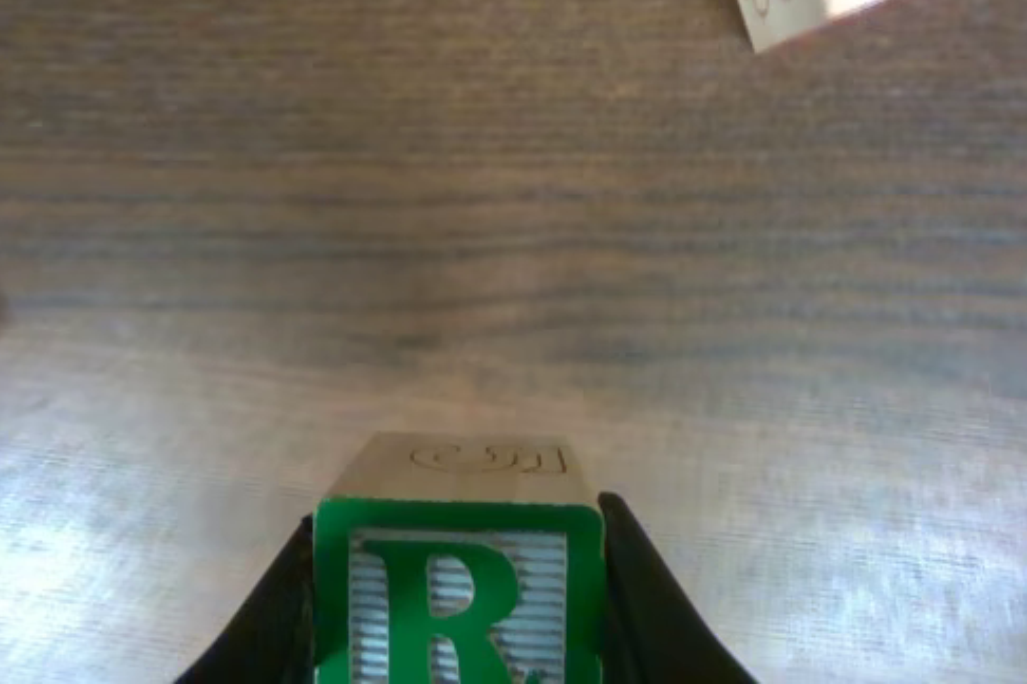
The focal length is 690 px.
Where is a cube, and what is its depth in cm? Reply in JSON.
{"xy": [459, 518], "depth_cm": 7.6}
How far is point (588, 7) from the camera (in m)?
0.122
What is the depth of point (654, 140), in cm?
12.4
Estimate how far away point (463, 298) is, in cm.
13.4
